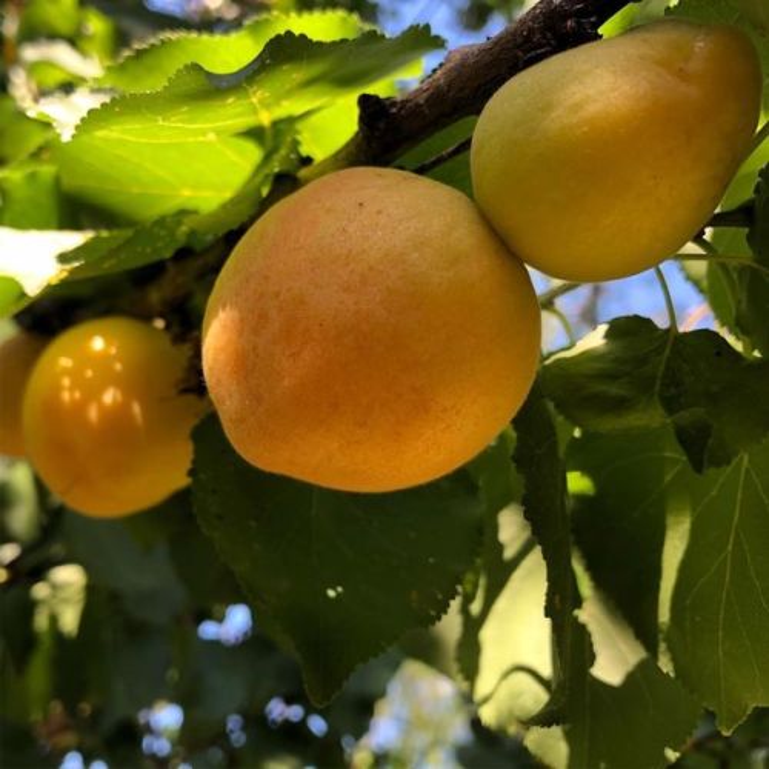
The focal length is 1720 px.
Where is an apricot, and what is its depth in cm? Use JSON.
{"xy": [369, 334], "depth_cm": 23.9}
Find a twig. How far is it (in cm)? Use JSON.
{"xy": [443, 157], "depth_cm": 27.9}
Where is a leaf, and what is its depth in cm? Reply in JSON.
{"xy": [209, 123], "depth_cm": 29.3}
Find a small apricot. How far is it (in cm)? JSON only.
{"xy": [109, 417], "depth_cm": 32.3}
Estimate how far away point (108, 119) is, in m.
0.282
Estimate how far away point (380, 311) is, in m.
0.239
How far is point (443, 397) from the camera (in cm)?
24.3
